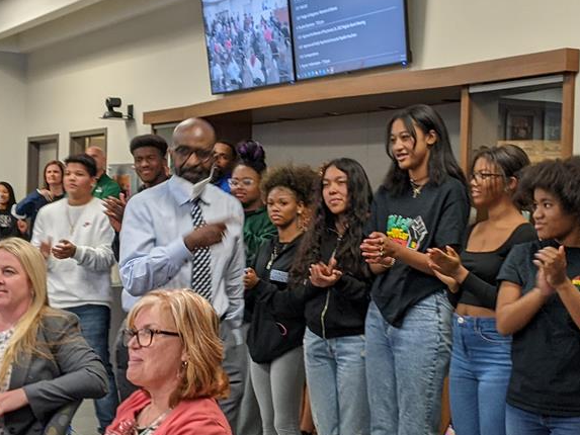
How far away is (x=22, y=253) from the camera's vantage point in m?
3.29

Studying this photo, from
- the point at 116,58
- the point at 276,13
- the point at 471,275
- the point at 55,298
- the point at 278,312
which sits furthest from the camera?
the point at 116,58

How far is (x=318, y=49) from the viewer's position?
5.98 meters

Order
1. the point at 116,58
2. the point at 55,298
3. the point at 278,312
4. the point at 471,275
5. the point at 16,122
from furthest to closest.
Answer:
the point at 16,122 → the point at 116,58 → the point at 55,298 → the point at 278,312 → the point at 471,275

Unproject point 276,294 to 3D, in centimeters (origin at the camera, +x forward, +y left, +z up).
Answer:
(418, 5, -32)

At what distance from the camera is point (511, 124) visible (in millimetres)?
4662

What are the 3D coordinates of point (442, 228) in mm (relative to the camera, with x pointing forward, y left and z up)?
(3530, -536, -37)

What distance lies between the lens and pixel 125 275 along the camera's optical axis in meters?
3.64

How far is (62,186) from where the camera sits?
6.81m

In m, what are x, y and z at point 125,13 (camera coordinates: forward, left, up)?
(8.53, 1.39, 1.72)

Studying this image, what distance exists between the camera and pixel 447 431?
4.67 metres

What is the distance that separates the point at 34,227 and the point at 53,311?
235 cm

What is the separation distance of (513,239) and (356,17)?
2466 millimetres

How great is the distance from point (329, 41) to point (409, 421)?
293 cm

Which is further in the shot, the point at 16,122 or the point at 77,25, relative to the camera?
the point at 16,122

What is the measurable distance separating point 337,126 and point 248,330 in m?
2.31

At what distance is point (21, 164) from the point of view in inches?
441

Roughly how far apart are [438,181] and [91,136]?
6.28 metres

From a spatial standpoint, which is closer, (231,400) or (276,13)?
(231,400)

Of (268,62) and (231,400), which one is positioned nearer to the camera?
(231,400)

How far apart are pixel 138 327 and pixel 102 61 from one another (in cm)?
710

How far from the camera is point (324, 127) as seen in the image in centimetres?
667

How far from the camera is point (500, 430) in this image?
335 centimetres
